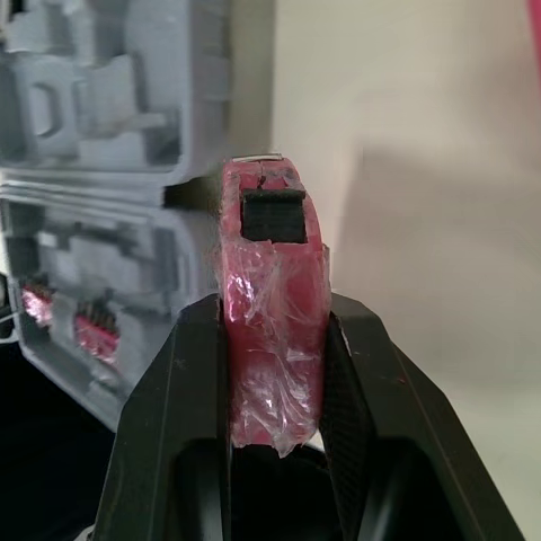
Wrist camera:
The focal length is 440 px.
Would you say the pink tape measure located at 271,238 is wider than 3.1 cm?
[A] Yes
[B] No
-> [B] No
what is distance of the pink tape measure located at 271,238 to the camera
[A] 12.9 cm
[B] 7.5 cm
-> [B] 7.5 cm
